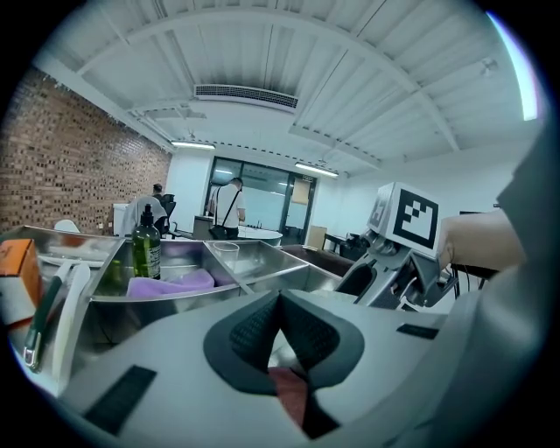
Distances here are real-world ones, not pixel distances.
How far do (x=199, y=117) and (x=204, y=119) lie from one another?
12.3cm

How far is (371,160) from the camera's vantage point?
3.190 m

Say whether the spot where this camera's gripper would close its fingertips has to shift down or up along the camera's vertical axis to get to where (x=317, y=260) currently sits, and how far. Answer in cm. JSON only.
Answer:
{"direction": "down", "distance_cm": 13.8}

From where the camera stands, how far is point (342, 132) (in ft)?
8.640

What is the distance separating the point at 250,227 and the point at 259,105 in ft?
13.550

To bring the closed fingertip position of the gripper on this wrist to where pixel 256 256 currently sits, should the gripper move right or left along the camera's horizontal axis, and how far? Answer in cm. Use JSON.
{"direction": "left", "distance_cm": 10.3}

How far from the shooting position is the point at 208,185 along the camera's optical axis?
4.720 m

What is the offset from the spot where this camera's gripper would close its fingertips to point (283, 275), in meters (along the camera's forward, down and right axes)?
(0.177, 0.063, -0.002)

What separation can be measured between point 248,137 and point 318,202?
3.387 meters

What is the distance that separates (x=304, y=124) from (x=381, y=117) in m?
1.699

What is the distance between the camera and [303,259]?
669 millimetres

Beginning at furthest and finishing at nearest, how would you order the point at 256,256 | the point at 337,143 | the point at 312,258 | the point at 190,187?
the point at 190,187, the point at 337,143, the point at 312,258, the point at 256,256

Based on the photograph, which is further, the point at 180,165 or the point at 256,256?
the point at 180,165

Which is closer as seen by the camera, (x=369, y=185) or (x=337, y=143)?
(x=337, y=143)

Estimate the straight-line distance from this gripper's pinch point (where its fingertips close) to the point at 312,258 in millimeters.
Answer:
603

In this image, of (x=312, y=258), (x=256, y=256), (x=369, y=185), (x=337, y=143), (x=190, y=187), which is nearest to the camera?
(x=256, y=256)

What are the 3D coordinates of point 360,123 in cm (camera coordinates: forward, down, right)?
(210.6, -209.5, 166.2)

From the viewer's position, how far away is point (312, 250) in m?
0.687

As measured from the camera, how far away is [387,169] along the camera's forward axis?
3018 mm

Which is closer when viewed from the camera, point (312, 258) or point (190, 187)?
point (312, 258)

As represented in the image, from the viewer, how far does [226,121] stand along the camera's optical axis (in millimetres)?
2562

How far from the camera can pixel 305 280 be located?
0.353 meters

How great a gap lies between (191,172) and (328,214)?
5608mm

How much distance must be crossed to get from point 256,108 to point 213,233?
6.998 feet

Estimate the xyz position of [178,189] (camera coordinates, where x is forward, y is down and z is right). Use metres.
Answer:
(4.256, -1.339, -4.004)

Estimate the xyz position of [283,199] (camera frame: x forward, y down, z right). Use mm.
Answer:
(5263, -971, 70)

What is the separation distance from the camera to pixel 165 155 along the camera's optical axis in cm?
357.7
